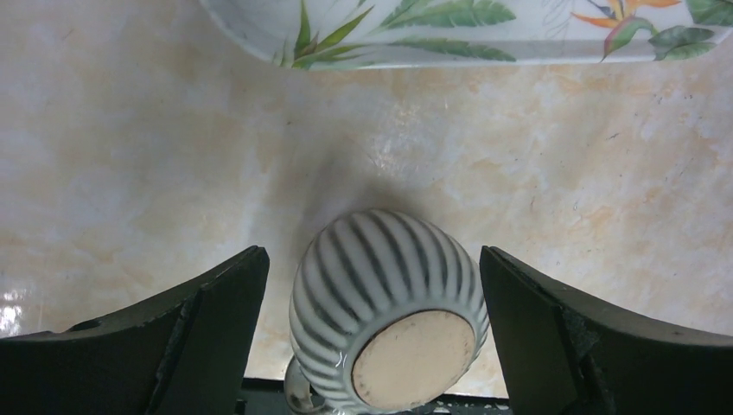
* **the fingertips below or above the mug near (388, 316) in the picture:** above
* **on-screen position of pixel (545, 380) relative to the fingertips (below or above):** below
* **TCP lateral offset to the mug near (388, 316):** 6 mm right
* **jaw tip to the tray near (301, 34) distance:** 103 mm
